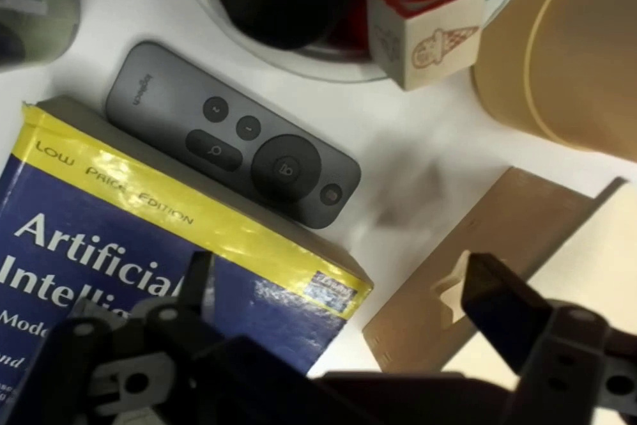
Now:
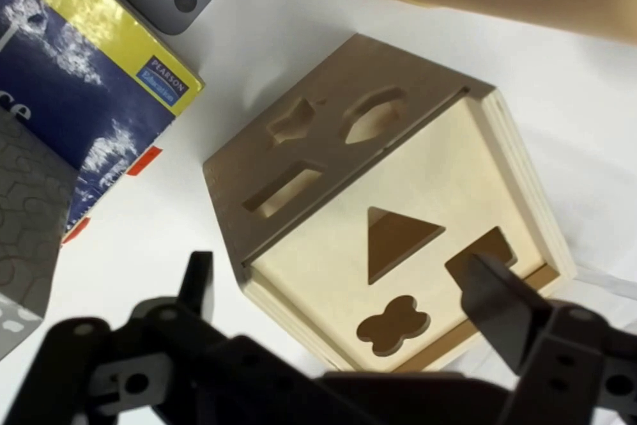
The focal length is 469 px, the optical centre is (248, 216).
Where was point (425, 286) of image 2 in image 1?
out of view
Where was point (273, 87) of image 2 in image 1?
[430, 245]
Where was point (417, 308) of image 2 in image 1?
out of view
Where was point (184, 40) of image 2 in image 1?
[332, 226]
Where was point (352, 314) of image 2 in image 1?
out of view
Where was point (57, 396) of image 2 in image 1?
on the gripper
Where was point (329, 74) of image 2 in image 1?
[498, 228]
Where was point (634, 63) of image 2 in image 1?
out of view
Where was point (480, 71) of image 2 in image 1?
out of view
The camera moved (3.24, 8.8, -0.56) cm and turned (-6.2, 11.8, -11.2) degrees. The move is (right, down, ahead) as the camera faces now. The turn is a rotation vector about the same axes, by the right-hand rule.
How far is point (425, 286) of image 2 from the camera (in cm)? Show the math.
In image 1: out of view, so can't triangulate
Depth ≈ 24.3 cm
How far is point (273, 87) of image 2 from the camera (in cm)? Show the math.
In image 1: (430, 245)
Lens distortion: small
Corrected for the turn = (430, 245) rotated by (6.2, -11.8, 11.2) degrees = (322, 218)
Parallax in y = 218 − 87 = 131 px
Pixels from centre = 218 − 216 = 2 px
Depth = (focal length × move down − pixels from centre × move ahead) / parallax = (469 × 8.8 − 2 × (-0.56)) / 131 = (4127.2 − (-1.12)) / 131 = 4128.32 / 131 = 31.5 cm
